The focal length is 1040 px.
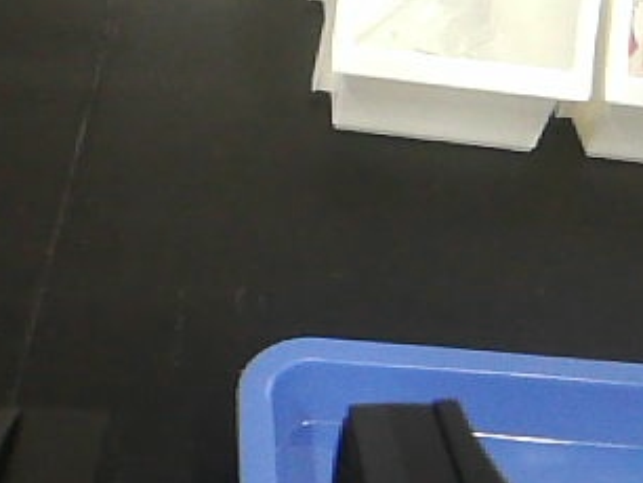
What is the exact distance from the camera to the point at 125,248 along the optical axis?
21.11 inches

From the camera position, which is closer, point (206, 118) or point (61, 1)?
point (206, 118)

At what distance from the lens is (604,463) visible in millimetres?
476

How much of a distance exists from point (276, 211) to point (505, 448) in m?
0.187

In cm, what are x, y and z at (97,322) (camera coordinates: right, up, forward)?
(-10.7, -3.9, 49.2)

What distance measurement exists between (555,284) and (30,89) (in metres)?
0.335

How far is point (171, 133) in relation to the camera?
2.046 ft

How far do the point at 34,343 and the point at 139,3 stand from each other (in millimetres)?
348

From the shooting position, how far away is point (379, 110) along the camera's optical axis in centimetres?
64.8

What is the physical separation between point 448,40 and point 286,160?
181 mm

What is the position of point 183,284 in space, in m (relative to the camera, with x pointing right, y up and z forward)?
(-0.070, -0.022, 0.523)

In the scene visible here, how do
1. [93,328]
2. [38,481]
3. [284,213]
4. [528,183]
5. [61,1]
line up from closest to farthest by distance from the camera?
[38,481] < [93,328] < [284,213] < [528,183] < [61,1]

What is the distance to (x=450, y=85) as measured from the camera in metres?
0.616

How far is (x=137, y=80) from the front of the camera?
2.181 feet

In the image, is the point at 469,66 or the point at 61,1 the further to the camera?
the point at 61,1

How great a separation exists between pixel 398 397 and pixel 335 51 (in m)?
0.230

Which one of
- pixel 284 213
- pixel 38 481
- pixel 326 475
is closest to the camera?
pixel 38 481

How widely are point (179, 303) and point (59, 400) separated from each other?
0.277ft

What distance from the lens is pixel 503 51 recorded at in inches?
27.68

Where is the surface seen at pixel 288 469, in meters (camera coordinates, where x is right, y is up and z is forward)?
(-0.014, -0.096, 0.441)

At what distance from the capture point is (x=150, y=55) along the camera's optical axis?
27.21 inches

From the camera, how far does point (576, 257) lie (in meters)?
0.591

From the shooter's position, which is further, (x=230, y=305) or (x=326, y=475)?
(x=230, y=305)
